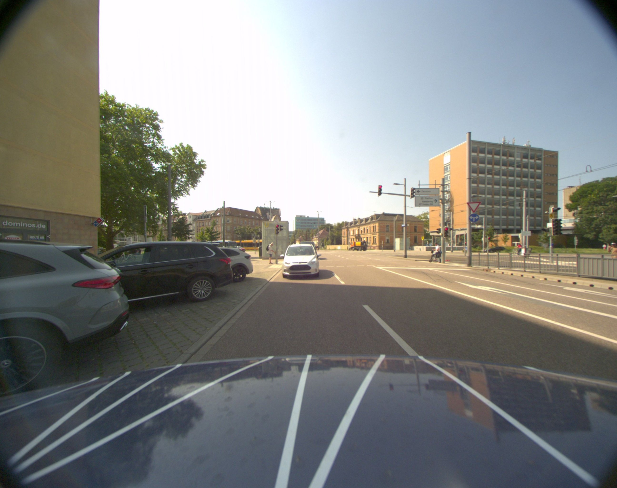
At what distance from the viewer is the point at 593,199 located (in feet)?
190

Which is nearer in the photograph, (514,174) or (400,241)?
(400,241)

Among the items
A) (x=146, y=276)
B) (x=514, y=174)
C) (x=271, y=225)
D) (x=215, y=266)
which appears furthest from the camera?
(x=514, y=174)

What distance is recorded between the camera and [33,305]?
7.49ft

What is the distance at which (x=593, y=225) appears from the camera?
58046mm

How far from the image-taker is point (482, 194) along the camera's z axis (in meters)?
76.6

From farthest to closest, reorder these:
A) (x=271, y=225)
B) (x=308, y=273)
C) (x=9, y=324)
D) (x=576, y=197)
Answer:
1. (x=576, y=197)
2. (x=271, y=225)
3. (x=308, y=273)
4. (x=9, y=324)

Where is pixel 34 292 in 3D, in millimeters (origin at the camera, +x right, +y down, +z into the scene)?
(-3016, 501, 2372)

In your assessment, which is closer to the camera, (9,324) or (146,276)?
(9,324)

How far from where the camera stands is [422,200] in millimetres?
17541

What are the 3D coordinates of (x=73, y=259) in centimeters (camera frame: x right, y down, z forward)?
(-307, 17, 282)

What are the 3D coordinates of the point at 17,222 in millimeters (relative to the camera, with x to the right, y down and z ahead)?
(-13717, -1132, 10177)

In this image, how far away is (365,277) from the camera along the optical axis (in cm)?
1029

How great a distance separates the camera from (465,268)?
46.7 ft

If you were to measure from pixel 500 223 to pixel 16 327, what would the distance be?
105458 mm

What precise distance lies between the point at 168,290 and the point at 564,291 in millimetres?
12385

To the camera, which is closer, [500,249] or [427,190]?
[427,190]

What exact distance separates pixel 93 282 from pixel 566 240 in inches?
4130

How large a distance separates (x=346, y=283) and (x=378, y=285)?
130 cm

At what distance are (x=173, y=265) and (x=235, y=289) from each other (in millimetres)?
2304

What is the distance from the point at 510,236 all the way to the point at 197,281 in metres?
84.1

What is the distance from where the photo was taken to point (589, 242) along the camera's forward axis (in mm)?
66396

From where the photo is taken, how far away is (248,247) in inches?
2700
